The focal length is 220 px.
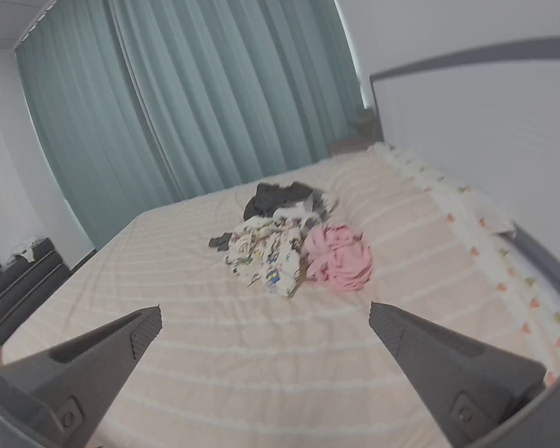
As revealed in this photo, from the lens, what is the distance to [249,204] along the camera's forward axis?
2.815 feet

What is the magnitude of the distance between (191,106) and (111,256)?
124.3 cm

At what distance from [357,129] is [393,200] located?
1213mm

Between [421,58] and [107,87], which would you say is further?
[107,87]

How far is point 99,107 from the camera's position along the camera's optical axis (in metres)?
1.50

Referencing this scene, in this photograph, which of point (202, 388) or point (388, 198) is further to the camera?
point (388, 198)

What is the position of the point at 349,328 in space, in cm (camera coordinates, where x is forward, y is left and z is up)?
(42.5, -14.1, -21.0)

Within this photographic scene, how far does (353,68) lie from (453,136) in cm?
116.6

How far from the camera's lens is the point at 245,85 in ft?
4.74

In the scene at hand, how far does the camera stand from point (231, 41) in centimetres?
127.5

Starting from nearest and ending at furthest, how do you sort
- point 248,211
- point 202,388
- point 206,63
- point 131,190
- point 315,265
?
1. point 202,388
2. point 315,265
3. point 248,211
4. point 206,63
5. point 131,190

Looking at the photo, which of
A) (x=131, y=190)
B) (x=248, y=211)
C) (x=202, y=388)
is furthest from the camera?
(x=131, y=190)

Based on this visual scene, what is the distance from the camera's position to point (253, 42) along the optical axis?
4.207 feet

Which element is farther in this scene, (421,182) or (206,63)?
(206,63)

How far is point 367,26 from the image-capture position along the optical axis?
0.88 meters

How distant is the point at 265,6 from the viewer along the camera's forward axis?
115.3 centimetres

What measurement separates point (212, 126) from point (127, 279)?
1272mm

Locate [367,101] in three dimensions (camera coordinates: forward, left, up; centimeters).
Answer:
(140.8, -64.6, 85.7)

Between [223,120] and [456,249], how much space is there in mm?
1652

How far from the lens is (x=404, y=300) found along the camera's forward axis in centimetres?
42.9

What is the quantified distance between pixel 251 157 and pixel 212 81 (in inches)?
26.70

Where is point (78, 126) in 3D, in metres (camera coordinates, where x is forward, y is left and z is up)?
(1.581, 2.032, 0.934)

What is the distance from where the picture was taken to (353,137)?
1619 millimetres
